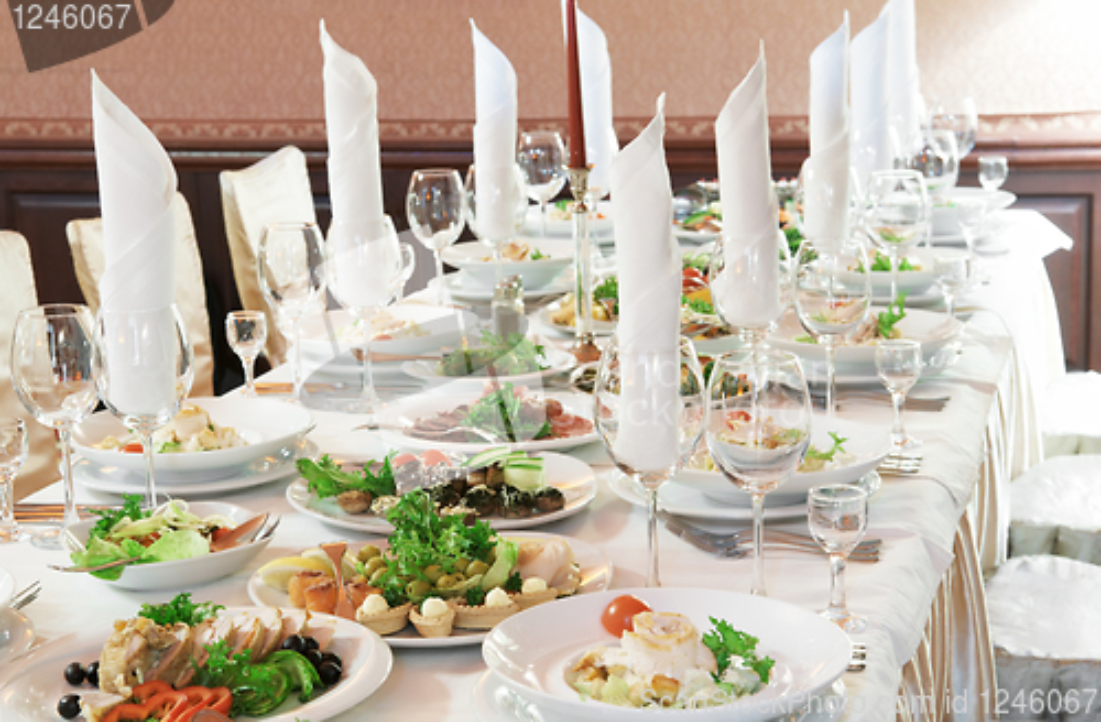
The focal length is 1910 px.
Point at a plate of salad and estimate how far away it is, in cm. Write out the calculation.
Location: (161, 544)
Edge pixels: (67, 544), (269, 540)
Size in the image = √((269 − 67)² + (544 − 540)²) = 202 px
True size ≈ 16.6 cm
Depth = focal length × true size / size in the image = 1910 × 16.6 / 202 = 157.0 cm
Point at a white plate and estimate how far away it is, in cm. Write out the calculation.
Location: (465, 639)
Edge pixels: (254, 599), (611, 573)
Size in the image = √((611 − 254)² + (599 − 573)²) = 358 px
True size ≈ 28.8 cm
Depth = focal length × true size / size in the image = 1910 × 28.8 / 358 = 153.7 cm
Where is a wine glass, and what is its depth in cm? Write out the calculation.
Location: (650, 419)
Edge pixels: (648, 351), (652, 586)
Size in the image = √((652 − 648)² + (586 − 351)²) = 235 px
True size ≈ 18.1 cm
Depth = focal length × true size / size in the image = 1910 × 18.1 / 235 = 147.1 cm
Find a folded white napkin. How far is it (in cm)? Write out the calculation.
Location: (648, 302)
Edge pixels: (648, 469), (661, 100)
Size in the image = √((661 − 648)² + (469 − 100)²) = 369 px
True size ≈ 28.9 cm
Depth = focal length × true size / size in the image = 1910 × 28.9 / 369 = 149.6 cm
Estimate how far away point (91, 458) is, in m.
1.84
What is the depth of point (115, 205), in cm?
165.4
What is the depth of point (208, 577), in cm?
155.8
